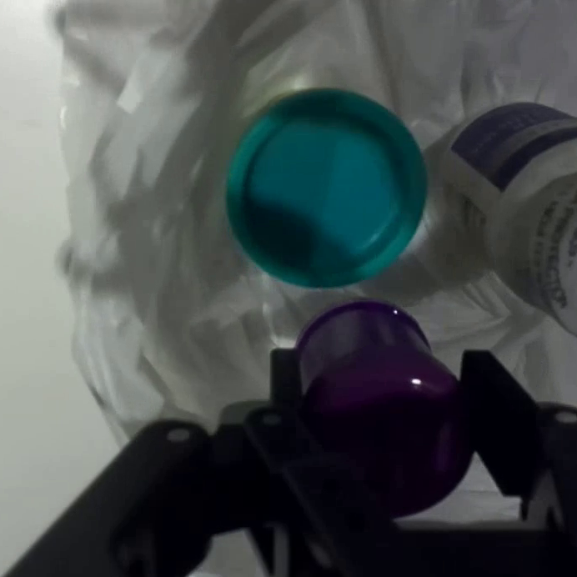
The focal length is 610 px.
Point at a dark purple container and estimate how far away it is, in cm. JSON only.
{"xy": [382, 409], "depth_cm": 14.0}
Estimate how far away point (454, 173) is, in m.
0.189
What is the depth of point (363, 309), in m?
0.172
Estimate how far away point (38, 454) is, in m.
0.266
